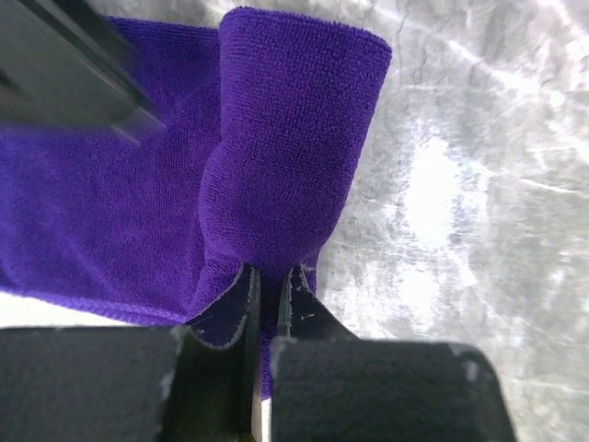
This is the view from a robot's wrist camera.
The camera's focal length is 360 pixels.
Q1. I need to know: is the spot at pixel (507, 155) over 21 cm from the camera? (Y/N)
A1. N.

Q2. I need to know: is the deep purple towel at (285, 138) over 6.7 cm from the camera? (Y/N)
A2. Y.

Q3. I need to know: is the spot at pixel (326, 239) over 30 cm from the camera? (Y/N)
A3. N.

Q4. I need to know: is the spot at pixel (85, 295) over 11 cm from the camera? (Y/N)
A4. Y.

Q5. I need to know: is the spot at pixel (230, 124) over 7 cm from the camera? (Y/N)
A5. Y.

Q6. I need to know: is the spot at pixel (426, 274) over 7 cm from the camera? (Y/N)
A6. Y.

